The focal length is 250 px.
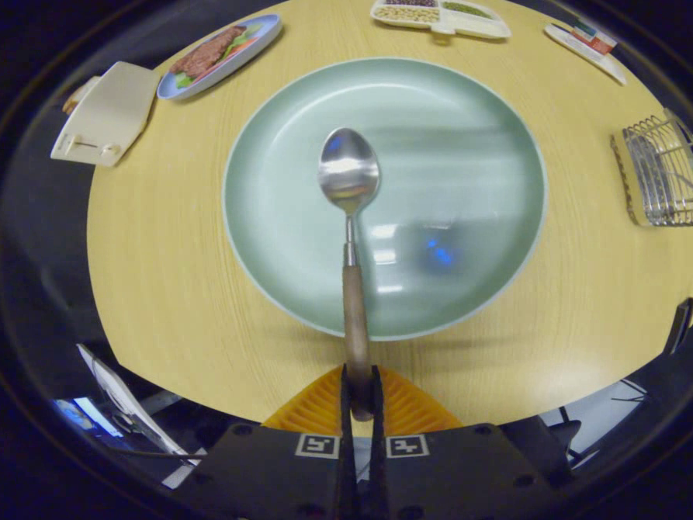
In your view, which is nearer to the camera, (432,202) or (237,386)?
(432,202)

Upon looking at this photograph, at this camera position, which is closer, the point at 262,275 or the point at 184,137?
the point at 262,275

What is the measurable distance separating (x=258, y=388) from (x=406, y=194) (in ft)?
0.69

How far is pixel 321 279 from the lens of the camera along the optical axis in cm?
15.4

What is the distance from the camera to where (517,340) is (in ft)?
0.43

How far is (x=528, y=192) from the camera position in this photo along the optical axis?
11.5 centimetres

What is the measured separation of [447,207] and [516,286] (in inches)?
2.91

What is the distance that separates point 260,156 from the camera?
0.15 m

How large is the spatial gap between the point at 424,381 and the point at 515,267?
0.349 ft

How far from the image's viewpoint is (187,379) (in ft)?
0.68

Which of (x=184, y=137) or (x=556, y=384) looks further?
(x=184, y=137)

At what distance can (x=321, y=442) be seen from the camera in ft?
0.20

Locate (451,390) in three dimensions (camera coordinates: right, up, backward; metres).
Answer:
(0.072, -0.108, -0.144)

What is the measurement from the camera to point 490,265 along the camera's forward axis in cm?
12.8

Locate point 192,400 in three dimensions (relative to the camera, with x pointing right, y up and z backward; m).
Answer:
(-0.197, -0.195, -0.211)

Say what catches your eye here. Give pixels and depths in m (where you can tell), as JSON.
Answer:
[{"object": "cream plastic box", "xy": [106, 115]}, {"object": "wire cutlery holder", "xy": [667, 175]}, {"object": "light wood round table", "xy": [178, 286], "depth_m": 0.195}, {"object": "spoon", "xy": [350, 231], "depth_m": 0.139}, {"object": "plate", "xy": [480, 185], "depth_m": 0.132}]

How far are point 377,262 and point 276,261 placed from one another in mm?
63

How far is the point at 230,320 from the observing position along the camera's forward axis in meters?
0.18
